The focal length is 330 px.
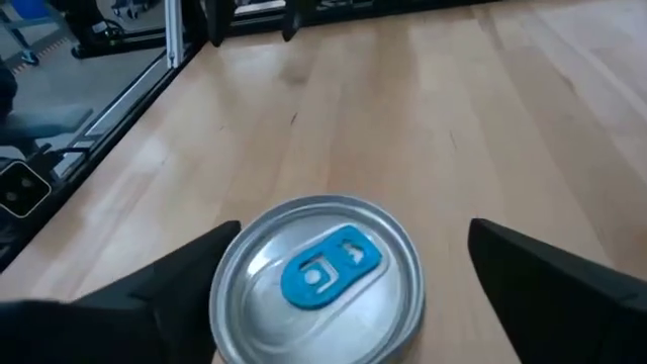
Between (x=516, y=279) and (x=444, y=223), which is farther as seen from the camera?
(x=444, y=223)

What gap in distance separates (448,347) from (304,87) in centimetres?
33.8

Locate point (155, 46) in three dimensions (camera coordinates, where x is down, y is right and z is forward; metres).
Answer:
(-0.272, -0.337, 0.651)

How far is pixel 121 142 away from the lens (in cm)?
41.0

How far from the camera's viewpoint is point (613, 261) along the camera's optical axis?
201mm

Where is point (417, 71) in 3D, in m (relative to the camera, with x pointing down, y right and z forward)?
(-0.137, 0.116, 0.404)

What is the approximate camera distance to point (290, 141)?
348 mm

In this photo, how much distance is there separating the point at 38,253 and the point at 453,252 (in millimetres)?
354

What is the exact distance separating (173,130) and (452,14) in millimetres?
447

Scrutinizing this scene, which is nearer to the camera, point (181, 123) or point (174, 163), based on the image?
point (174, 163)

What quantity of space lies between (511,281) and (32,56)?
475.7cm

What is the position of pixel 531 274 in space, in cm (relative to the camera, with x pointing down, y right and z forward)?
(2.2, 5.0, 7.8)

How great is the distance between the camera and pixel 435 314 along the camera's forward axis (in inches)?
7.75

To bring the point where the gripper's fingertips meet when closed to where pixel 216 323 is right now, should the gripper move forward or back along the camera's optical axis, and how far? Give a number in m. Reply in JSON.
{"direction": "back", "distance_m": 0.031}

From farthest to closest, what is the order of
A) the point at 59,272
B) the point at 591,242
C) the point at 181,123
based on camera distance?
the point at 181,123
the point at 59,272
the point at 591,242

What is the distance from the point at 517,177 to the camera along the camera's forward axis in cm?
25.9

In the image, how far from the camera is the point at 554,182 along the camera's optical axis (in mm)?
250

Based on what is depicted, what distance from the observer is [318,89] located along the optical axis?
41.4 cm

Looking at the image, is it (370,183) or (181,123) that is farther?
(181,123)

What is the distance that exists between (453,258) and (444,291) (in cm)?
2.6

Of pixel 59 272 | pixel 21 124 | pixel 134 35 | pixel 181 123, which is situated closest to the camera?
pixel 59 272

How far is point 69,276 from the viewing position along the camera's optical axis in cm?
26.9

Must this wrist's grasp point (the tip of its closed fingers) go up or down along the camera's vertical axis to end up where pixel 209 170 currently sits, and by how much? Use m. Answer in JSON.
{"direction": "up", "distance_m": 0.031}

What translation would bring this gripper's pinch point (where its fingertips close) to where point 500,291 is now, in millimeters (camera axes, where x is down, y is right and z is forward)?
(12, 38, -20)

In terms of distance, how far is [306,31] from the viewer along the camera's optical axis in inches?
22.38

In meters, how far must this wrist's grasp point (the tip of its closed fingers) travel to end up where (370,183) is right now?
0.18

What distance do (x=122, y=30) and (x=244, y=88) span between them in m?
0.43
